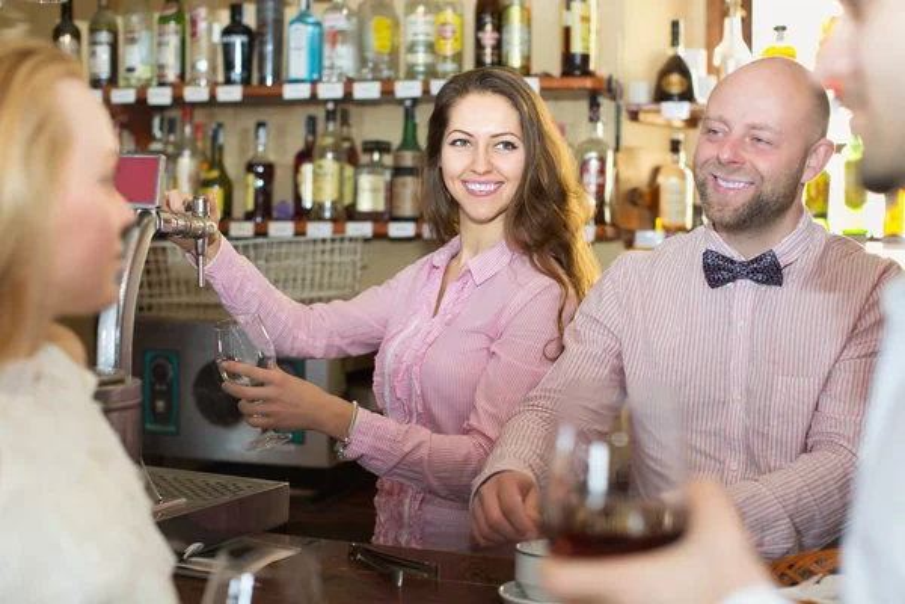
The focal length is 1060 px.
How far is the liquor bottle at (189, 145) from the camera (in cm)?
364.3
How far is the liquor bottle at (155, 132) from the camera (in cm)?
375.0
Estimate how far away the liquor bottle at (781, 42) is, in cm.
321.6
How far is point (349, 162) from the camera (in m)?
3.480
